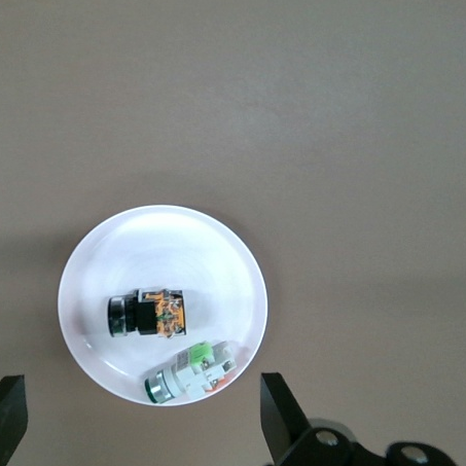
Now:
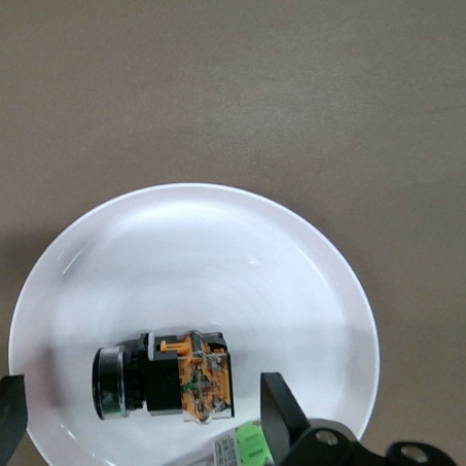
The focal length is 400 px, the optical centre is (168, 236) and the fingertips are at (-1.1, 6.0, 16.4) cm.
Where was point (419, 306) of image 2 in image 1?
[294, 276]
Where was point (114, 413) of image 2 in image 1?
[119, 333]
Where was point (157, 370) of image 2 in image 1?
[143, 308]
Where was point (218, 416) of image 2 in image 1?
[177, 334]
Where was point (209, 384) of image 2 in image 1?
[172, 316]
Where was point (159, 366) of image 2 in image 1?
[144, 306]
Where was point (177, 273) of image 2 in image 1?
[156, 255]
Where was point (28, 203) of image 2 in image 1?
[67, 214]
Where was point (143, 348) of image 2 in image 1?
[135, 296]
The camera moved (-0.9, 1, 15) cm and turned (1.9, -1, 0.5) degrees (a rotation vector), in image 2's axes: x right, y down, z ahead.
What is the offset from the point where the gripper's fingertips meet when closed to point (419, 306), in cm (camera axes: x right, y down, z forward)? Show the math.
Match in image 1: (294, 276)
Lens distortion: small
Without the rotation = (294, 276) rotated by (-1.9, 1, -0.5) degrees = (303, 289)
Disparity in x = 303 - 419 = -116 px
Pixels from centre = 303 - 168 = 135 px
Depth = (focal length * move right - pixels from centre * move ahead) / disparity = (400 * (-0.9) - 135 * 15) / (-116) = (-360 - 2025) / (-116) = -2385 / (-116) = 20.6 cm
Right of the camera = (x - centre x) * depth / focal length = (419 - 168) * 20.6 / 400 = 12.9 cm
Down from the camera = (y - centre y) * depth / focal length = (306 - 236) * 20.6 / 400 = 3.6 cm
Offset = (right, down, depth) - fingertips = (12.9, 3.6, 20.6) - (-1.1, 6.0, 16.4) = (14.0, -2.4, 4.2) cm
Would the fingertips close on that exact spot? no
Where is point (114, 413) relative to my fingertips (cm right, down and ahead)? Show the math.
Match in image 1: (119, 333)
Lens distortion: small
Without the rotation = (119, 333) rotated by (-1.9, 1, -0.5) degrees = (127, 347)
Disparity in y = 347 - 413 = -66 px
Pixels from centre = 347 - 236 = 111 px
Depth = (focal length * move down - pixels from centre * move ahead) / disparity = (400 * 1 - 111 * 15) / (-66) = (400 - 1665) / (-66) = -1265 / (-66) = 19.2 cm
Right of the camera = (x - centre x) * depth / focal length = (114 - 168) * 19.2 / 400 = -2.6 cm
Down from the camera = (y - centre y) * depth / focal length = (413 - 236) * 19.2 / 400 = 8.5 cm
Offset = (right, down, depth) - fingertips = (-2.6, 8.5, 19.2) - (-1.1, 6.0, 16.4) = (-1.5, 2.5, 2.8) cm
Would the fingertips close on that exact spot? no
